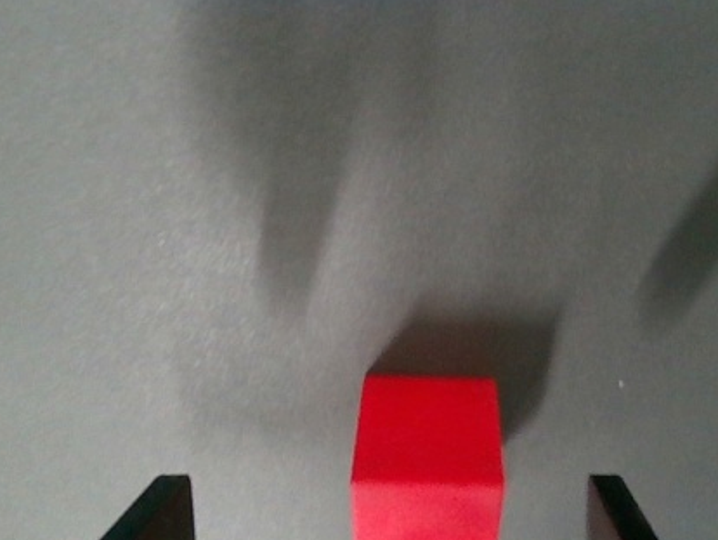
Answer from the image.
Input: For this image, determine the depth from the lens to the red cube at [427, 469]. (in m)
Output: 0.149 meters
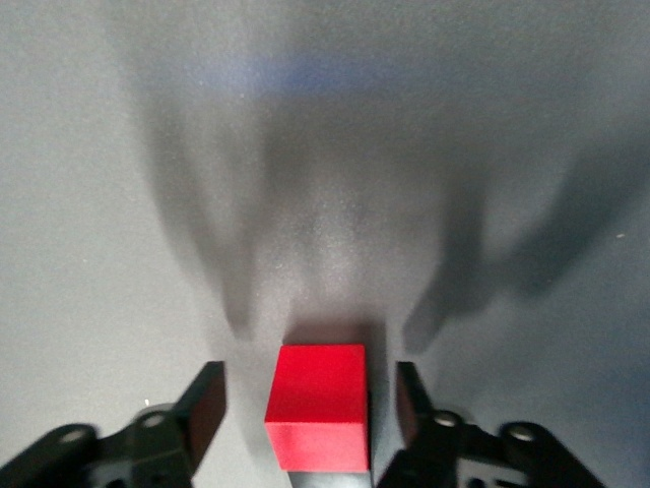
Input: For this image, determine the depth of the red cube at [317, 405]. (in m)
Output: 0.131 meters
